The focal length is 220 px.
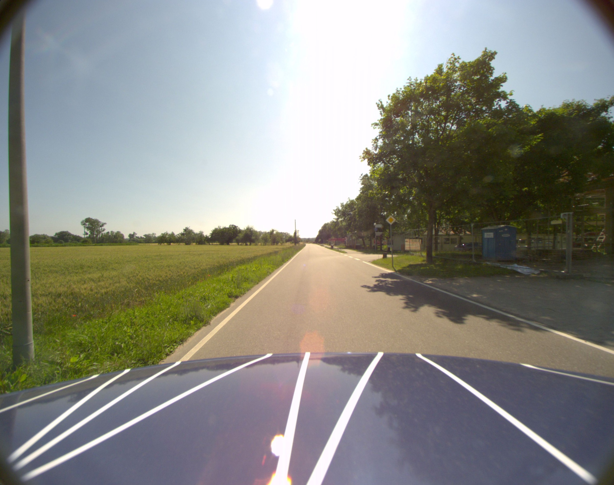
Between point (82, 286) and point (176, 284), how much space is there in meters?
2.14

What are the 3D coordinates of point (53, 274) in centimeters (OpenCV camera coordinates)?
(-1003, 118, 847)

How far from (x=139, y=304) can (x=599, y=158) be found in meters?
21.0

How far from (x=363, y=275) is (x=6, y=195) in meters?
10.6

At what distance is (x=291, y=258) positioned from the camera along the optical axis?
72.7ft

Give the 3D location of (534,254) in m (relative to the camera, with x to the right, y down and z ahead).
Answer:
(15.19, 0.68, 14.49)

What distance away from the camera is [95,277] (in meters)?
8.07

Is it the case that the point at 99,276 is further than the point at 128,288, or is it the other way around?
the point at 99,276

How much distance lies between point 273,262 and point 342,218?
4428 cm

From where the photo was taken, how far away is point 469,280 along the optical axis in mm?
8073

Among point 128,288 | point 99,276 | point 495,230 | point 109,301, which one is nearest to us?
point 109,301

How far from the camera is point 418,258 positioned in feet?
48.2

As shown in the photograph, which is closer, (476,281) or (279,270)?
(476,281)

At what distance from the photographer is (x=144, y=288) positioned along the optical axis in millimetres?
5962

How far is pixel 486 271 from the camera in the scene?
894cm

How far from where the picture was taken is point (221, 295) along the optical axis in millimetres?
6327

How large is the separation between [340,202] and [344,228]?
6.94 metres

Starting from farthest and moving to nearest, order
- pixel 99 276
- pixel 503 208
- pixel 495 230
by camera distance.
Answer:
pixel 503 208
pixel 495 230
pixel 99 276

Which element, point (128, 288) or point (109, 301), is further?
point (128, 288)

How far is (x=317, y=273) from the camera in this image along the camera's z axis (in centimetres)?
1145

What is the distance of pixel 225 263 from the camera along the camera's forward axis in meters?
11.6

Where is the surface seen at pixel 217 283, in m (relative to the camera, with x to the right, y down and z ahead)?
(-3.51, 1.47, 8.29)

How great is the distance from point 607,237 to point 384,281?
17705 millimetres
